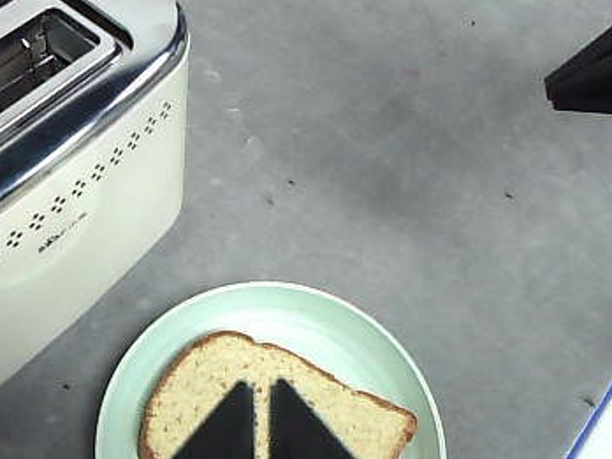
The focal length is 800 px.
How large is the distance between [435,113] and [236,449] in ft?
1.92

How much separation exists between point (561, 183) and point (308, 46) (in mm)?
235

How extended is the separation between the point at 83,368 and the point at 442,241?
267 millimetres

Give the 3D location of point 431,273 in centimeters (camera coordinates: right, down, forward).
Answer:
(8.9, 3.1, 57.1)

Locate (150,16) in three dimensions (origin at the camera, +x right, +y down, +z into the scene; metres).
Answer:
(-0.081, -0.111, 0.408)

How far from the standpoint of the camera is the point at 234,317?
1.721ft

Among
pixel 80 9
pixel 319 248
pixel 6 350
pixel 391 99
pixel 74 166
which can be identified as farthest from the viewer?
pixel 391 99

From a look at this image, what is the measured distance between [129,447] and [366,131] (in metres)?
0.31

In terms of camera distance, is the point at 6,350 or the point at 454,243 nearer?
the point at 6,350

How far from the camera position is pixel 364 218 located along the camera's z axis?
589 millimetres

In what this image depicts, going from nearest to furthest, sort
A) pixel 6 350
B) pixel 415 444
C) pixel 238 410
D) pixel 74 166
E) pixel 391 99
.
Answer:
pixel 238 410
pixel 74 166
pixel 6 350
pixel 415 444
pixel 391 99

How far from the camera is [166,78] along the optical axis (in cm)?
40.3

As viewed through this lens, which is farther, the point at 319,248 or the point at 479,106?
the point at 479,106

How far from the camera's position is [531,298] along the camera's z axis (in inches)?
22.63

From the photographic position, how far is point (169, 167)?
47.4cm

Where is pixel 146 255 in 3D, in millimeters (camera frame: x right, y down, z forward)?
(-110, 18, 545)

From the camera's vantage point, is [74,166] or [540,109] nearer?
[74,166]

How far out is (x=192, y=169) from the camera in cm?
59.0

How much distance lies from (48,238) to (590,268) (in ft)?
1.29

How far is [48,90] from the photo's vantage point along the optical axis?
37.1 centimetres

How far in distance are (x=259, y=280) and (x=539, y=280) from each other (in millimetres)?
201

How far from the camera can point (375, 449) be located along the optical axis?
478 mm

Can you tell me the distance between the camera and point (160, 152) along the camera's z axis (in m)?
0.45
